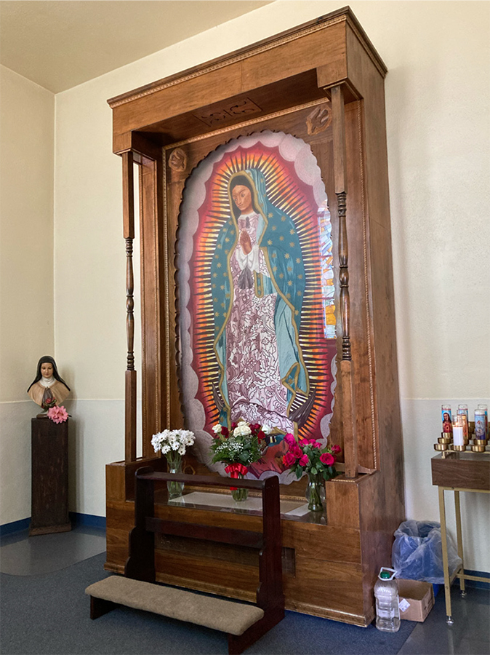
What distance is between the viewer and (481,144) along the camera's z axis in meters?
3.40

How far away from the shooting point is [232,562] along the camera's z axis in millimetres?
3225

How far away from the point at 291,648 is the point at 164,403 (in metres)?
2.03

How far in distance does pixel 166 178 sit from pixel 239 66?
112 centimetres

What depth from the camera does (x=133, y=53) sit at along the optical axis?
4.94m

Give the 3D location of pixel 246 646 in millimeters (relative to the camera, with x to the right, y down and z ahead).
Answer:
(5, 1477, 2574)

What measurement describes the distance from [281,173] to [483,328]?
5.47 ft

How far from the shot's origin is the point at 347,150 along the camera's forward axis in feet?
11.2

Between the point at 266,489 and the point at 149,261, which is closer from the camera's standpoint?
the point at 266,489

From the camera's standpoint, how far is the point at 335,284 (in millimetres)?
3609

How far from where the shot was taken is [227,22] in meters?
4.51

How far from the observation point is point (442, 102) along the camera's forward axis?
3.54 meters

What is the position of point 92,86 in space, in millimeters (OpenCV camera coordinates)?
(-1463, -2315, 5336)

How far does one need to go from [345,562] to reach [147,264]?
254 centimetres

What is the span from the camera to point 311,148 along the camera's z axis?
12.2ft

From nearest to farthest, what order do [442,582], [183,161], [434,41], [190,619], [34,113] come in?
1. [190,619]
2. [442,582]
3. [434,41]
4. [183,161]
5. [34,113]

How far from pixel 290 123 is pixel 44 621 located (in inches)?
133

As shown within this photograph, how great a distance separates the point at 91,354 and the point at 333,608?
3.19 metres

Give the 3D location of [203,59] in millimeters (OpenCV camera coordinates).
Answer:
(-341, -2223, 4609)

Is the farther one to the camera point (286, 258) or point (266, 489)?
point (286, 258)

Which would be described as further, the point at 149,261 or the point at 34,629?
the point at 149,261

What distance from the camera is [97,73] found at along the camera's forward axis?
525cm

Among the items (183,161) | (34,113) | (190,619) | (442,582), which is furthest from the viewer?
(34,113)
